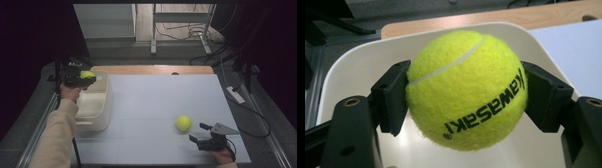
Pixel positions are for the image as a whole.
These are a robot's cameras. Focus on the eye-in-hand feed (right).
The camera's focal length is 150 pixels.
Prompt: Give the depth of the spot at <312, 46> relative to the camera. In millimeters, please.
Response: 1099

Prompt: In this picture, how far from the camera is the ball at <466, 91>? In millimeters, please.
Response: 71

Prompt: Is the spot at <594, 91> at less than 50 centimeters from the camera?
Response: Yes

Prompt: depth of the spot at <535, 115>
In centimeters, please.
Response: 8.9

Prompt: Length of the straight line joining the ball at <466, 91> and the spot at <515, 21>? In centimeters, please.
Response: 39.7

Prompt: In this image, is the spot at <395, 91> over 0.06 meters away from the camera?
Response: Yes

